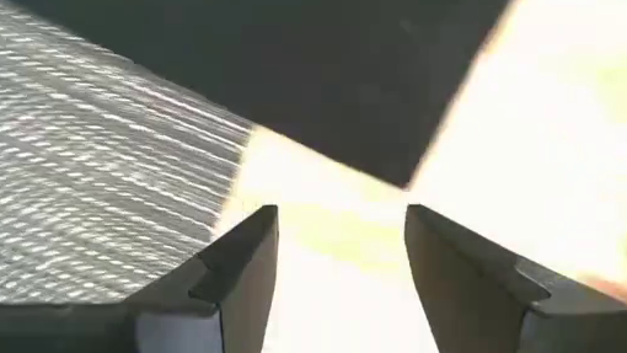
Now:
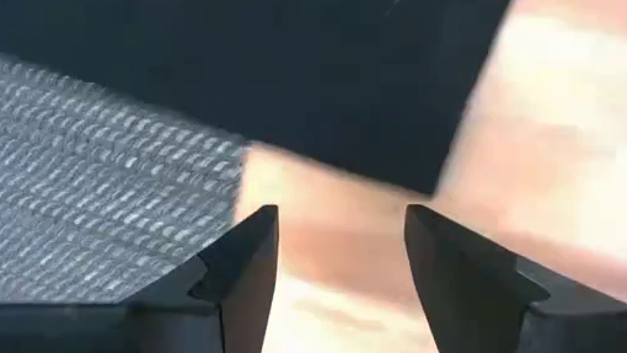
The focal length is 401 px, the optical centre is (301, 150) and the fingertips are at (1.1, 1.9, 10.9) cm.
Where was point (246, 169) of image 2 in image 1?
[247, 150]
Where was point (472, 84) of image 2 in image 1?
[453, 92]
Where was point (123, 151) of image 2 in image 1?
[128, 118]
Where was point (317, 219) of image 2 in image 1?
[311, 197]
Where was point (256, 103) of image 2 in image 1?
[266, 93]
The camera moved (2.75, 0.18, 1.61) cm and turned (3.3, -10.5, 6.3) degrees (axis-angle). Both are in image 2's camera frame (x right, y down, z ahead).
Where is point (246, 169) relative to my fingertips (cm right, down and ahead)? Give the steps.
Same point in image 1: (247, 150)
Lens distortion: small
Corrected for the turn = (247, 150) rotated by (-3.3, 10.5, -6.3) degrees = (322, 175)
Disparity in x = 322 - 246 = 76 px
Pixels from centre = 322 - 301 = 21 px
Depth = (focal length * move right - pixels from centre * move ahead) / disparity = (401 * 2.75 - 21 * 1.61) / 76 = (1102.75 - 33.81) / 76 = 1068.94 / 76 = 14.1 cm
Right of the camera = (x - centre x) * depth / focal length = (246 - 301) * 14.1 / 401 = -1.9 cm
Down from the camera = (y - centre y) * depth / focal length = (169 - 150) * 14.1 / 401 = 0.7 cm
Offset = (right, down, depth) - fingertips = (-1.9, 0.7, 14.1) - (1.1, 1.9, 10.9) = (-3.0, -1.2, 3.2) cm
Between the fingers? no
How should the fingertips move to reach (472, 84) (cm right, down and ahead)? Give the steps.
Same point in image 1: (453, 92)
Lens distortion: small
Corrected for the turn = (453, 92) rotated by (-3.3, 10.5, -6.3) degrees = (536, 89)
Disparity in x = 536 - 472 = 64 px
Pixels from centre = 536 - 301 = 235 px
Depth = (focal length * move right - pixels from centre * move ahead) / disparity = (401 * 2.75 - 235 * 1.61) / 64 = (1102.75 - 378.35) / 64 = 724.4 / 64 = 11.3 cm
Right of the camera = (x - centre x) * depth / focal length = (472 - 301) * 11.3 / 401 = 4.8 cm
Down from the camera = (y - centre y) * depth / focal length = (84 - 150) * 11.3 / 401 = -1.9 cm
Offset = (right, down, depth) - fingertips = (4.8, -1.9, 11.3) - (1.1, 1.9, 10.9) = (3.7, -3.8, 0.4) cm
Between the fingers? no
